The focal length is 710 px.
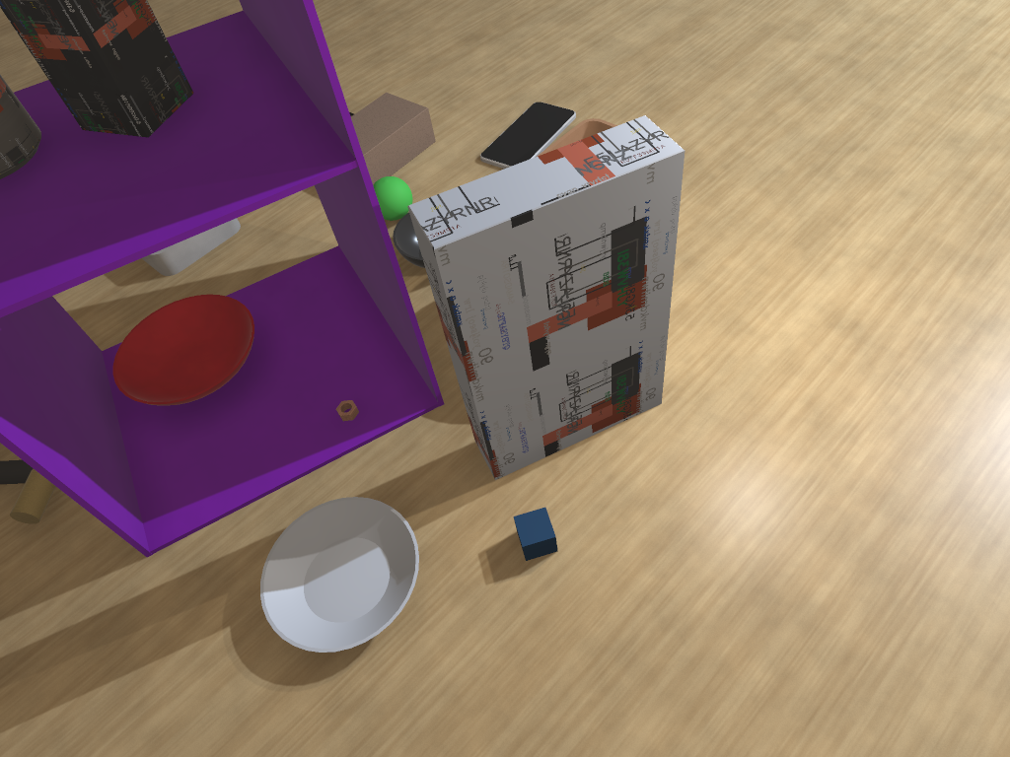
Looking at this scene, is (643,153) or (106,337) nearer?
(643,153)

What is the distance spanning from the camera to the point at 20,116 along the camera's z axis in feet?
1.793

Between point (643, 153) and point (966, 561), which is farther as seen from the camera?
point (966, 561)

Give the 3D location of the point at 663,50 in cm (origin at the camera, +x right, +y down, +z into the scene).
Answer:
(25.3, -52.4, 112.7)

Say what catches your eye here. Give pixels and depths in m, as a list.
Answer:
- ball (393, 197): 0.905 m
- plate (339, 575): 0.642 m

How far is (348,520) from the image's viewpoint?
66.5 centimetres

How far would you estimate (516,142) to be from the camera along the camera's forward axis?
3.313 ft

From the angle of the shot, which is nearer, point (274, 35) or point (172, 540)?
point (274, 35)

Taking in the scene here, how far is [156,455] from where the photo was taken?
2.456 ft

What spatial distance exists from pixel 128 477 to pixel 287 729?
31.9 centimetres

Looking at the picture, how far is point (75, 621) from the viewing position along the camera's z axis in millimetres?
650

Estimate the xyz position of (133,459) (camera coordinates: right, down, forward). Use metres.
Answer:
(-0.394, 0.086, 0.749)

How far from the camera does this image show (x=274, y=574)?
2.078 ft

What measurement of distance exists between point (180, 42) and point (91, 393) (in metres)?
0.365

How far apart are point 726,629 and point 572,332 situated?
0.895 feet

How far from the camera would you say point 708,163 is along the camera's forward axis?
942 millimetres

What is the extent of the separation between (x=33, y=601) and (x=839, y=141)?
3.506 feet

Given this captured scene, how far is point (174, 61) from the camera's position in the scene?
0.570 m
